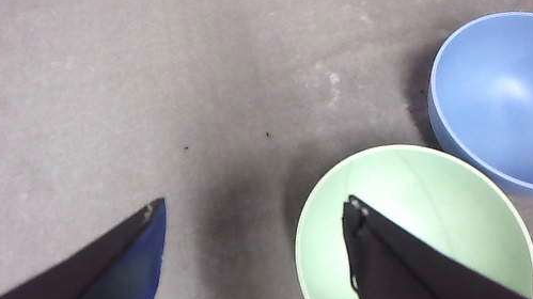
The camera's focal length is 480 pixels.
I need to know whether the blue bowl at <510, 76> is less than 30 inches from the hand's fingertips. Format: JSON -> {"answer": true}
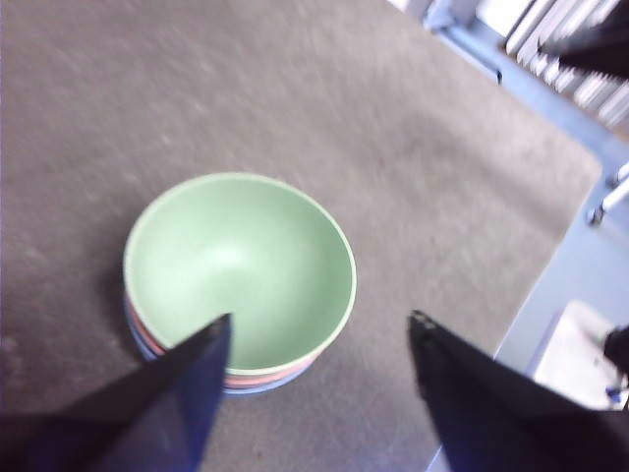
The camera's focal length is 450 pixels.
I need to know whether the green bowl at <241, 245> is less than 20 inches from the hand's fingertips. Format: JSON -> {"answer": true}
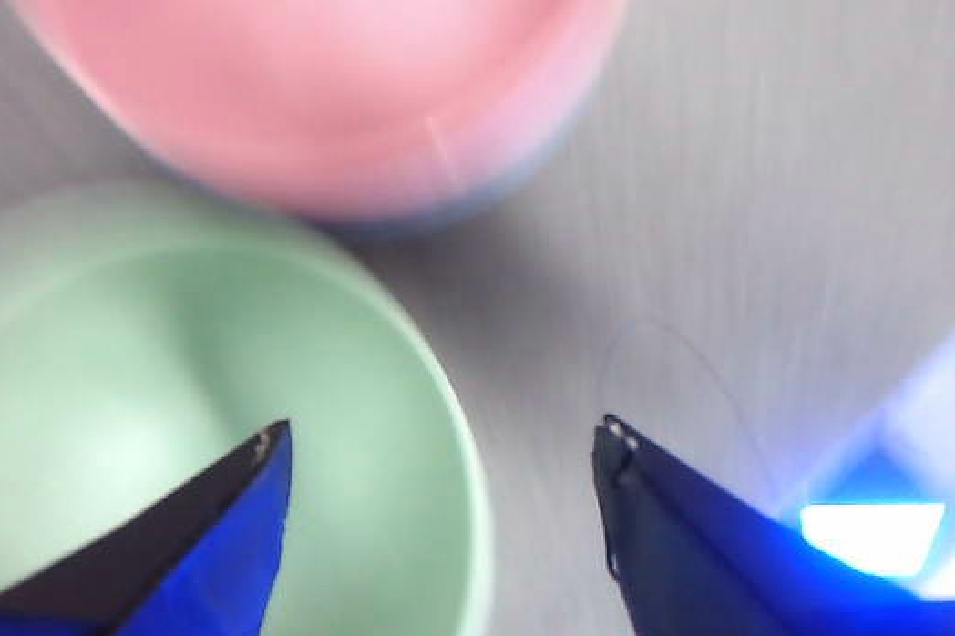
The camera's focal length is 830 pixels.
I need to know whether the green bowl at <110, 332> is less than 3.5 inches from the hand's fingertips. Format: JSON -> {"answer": false}
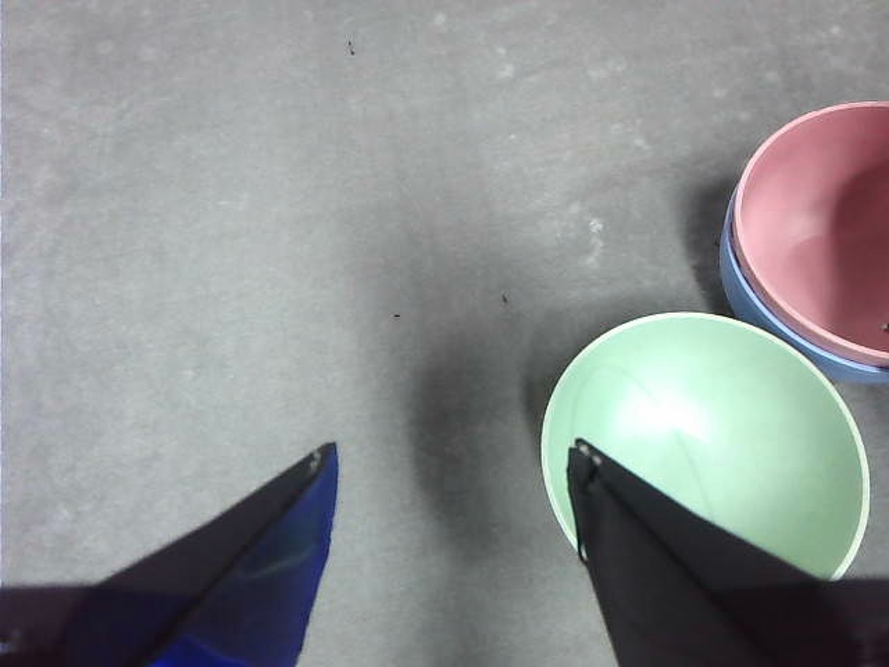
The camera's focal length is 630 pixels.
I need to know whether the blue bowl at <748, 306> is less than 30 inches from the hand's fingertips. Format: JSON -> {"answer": true}
